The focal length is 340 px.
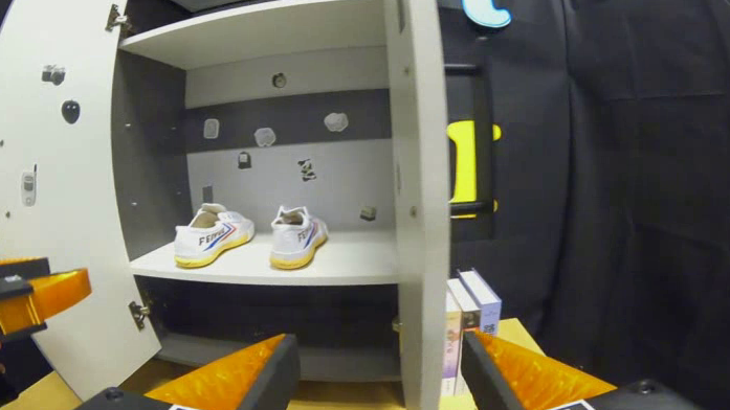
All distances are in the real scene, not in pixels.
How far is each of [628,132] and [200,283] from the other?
118.8 cm

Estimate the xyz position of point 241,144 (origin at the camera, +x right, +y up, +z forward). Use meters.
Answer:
(-0.277, 0.149, 0.698)

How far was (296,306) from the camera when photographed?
2.326ft

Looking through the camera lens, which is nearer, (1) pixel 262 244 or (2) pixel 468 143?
(1) pixel 262 244

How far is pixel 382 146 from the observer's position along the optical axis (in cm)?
68.0

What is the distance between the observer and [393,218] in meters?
0.71

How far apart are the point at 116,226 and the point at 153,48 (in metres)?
0.38

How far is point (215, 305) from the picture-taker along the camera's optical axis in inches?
27.58

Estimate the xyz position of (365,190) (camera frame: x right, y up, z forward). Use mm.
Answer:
(0, 33, 702)

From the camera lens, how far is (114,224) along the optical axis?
443 mm

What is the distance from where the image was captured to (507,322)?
815 mm

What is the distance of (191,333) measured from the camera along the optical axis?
0.57 metres

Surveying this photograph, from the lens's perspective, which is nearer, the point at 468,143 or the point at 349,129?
the point at 349,129

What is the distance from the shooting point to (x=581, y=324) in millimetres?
841

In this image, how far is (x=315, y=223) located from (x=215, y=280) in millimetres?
208

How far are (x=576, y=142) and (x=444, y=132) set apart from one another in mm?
954

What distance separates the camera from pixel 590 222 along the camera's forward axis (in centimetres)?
83.6

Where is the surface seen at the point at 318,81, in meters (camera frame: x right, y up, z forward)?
(-0.101, 0.301, 0.667)

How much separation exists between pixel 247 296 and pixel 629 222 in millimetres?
1015

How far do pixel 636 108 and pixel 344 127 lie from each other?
0.76m

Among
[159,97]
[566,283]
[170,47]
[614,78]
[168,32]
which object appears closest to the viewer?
[168,32]

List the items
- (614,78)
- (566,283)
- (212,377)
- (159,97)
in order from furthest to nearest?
1. (566,283)
2. (614,78)
3. (159,97)
4. (212,377)

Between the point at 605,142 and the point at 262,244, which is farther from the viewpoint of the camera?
the point at 605,142
